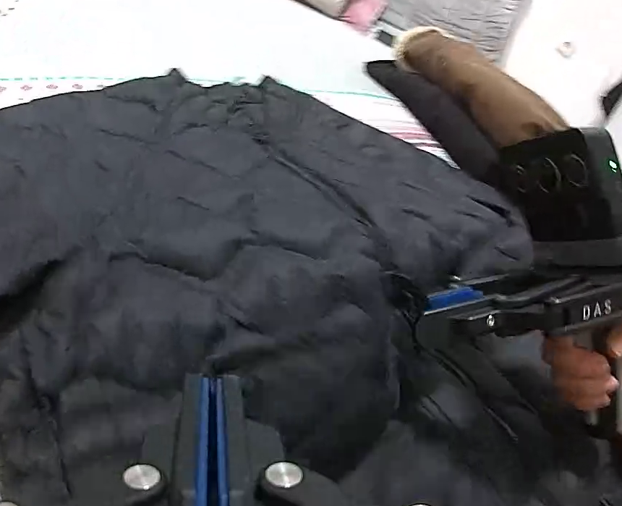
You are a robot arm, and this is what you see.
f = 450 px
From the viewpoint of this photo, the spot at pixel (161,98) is 37.6 centimeters away.
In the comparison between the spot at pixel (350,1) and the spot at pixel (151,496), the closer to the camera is the spot at pixel (151,496).
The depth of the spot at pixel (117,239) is 20.9 centimeters.
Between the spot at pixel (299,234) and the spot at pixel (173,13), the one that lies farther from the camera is the spot at pixel (173,13).
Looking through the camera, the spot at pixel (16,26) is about 45.1 centimeters away.
